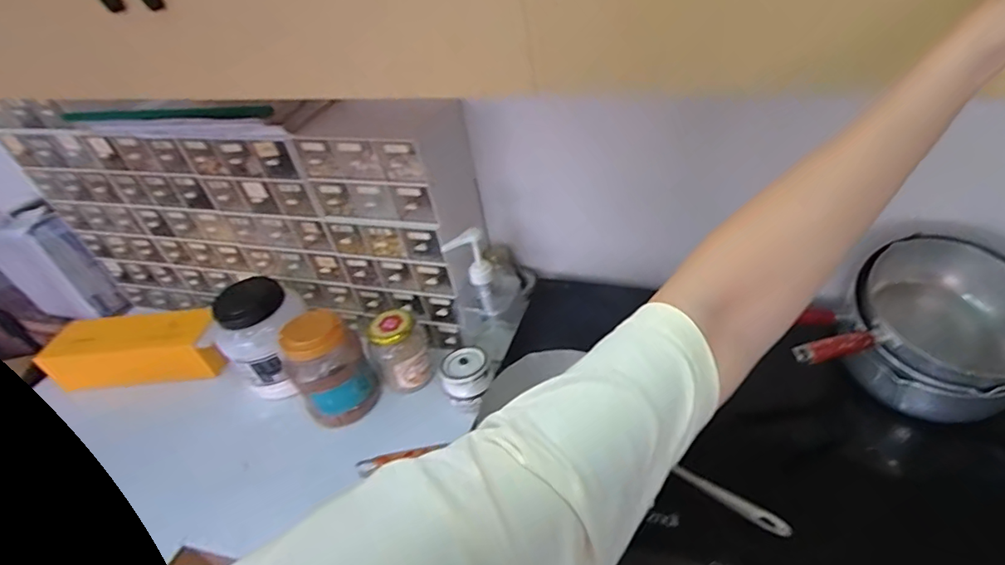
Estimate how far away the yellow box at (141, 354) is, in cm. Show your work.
Opposite edges: (35, 364), (216, 347)
True span ≈ 39.0 cm
Span in pixels = √((216 - 35)² + (364 - 347)²) = 182 px
Focal length ≈ 530 px
Depth = focal length · true span / span in pixels = 530 · 39.0 / 182 = 113.6 cm
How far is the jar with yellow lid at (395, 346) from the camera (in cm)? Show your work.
Opposite edges: (382, 312), (419, 389)
True span ≈ 16.0 cm
Span in pixels = √((419 - 382)² + (389 - 312)²) = 85 px
Depth = focal length · true span / span in pixels = 530 · 16.0 / 85 = 99.8 cm
